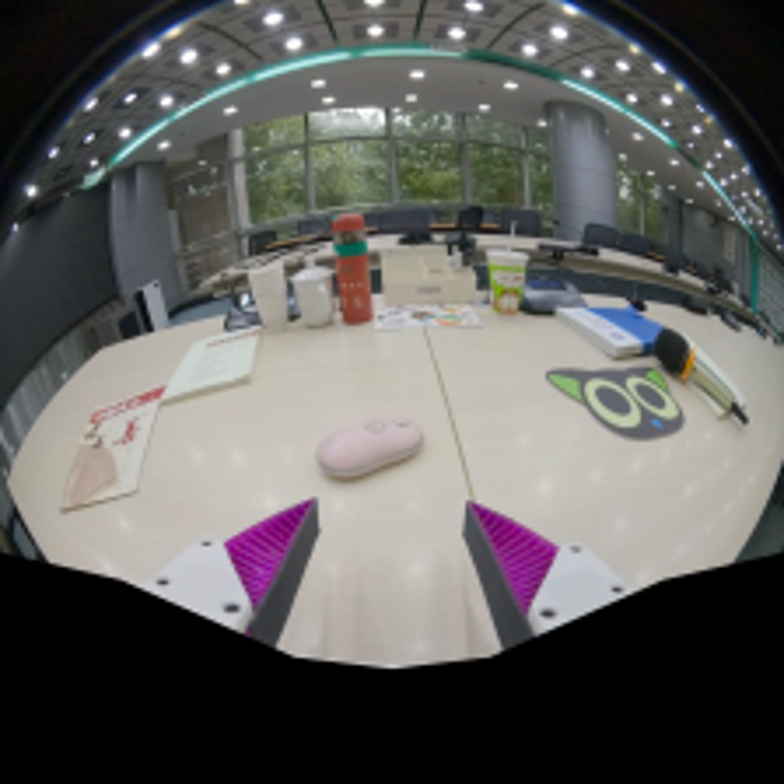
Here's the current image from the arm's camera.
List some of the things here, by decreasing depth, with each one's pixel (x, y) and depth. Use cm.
- beige storage box: [428, 274]; 69.1 cm
- sticker sheet: [414, 316]; 62.4 cm
- white mug: [313, 288]; 55.3 cm
- green snack cup: [505, 271]; 53.6 cm
- red bottle: [348, 232]; 51.5 cm
- white notebook: [586, 323]; 50.8 cm
- white notebook: [218, 362]; 49.4 cm
- cat face mouse pad: [638, 404]; 32.7 cm

